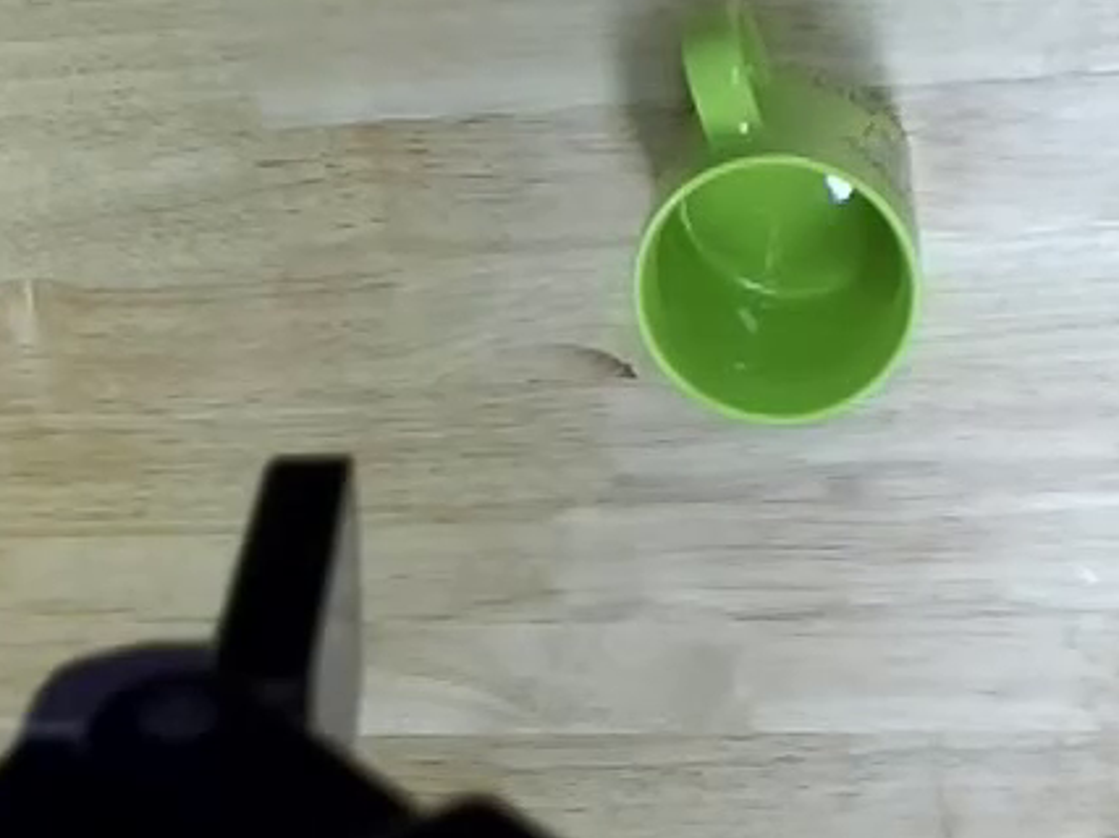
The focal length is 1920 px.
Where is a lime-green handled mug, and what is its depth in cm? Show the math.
Position in the image: (777, 276)
Opposite edges: (747, 420), (819, 79)
Size in pixels = sqrt((819 - 747)**2 + (420 - 79)**2) = 349 px
Real size ~ 11.2 cm
Distance from the camera = focal length * real size / size in pixels = 1920 * 11.2 / 349 = 61.6 cm
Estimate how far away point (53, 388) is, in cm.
73.2
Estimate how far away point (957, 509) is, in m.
0.691
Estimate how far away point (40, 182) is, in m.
0.698
